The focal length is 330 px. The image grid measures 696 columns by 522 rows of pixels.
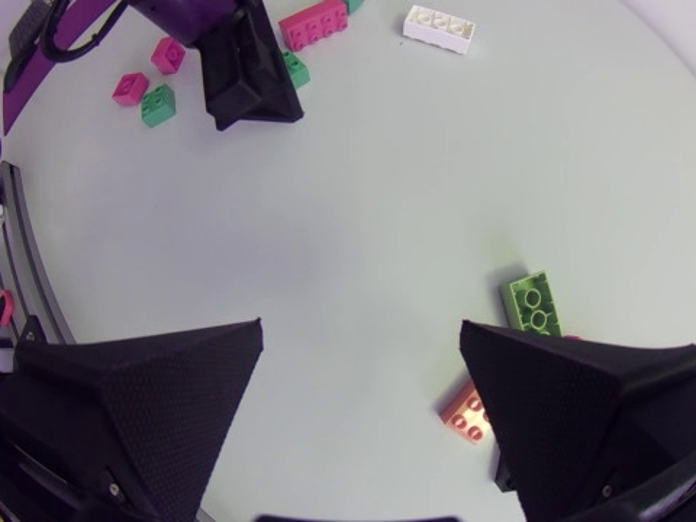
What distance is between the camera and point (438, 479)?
0.679ft

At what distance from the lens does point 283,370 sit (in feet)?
0.747

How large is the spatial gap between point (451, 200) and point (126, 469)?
0.796ft

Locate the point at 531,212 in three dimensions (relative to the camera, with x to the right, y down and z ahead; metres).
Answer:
(0.144, -0.037, 0.230)

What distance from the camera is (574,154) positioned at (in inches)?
9.20

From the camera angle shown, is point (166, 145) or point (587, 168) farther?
point (166, 145)

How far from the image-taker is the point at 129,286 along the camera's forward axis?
246mm

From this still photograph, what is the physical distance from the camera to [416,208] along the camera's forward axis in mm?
237

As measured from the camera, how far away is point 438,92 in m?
0.250

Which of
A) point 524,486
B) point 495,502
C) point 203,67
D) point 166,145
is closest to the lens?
point 524,486

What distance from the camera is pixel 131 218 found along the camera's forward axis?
0.255m

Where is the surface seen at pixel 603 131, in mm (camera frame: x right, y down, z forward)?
(252, -126, 235)

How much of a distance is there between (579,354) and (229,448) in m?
0.254

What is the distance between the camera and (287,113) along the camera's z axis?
206 mm

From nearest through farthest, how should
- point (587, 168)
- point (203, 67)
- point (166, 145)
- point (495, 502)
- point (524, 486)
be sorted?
point (524, 486) → point (203, 67) → point (495, 502) → point (587, 168) → point (166, 145)

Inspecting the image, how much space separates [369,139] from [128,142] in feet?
0.805

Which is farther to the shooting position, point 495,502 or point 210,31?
point 495,502

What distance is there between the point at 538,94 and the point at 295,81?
0.225 m

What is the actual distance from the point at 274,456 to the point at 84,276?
24.5 cm

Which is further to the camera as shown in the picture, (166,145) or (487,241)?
(166,145)

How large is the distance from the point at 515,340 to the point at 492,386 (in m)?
0.022

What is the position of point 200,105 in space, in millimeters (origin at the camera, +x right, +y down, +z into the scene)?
(-142, -145, 266)

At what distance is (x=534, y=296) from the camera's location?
20.5cm
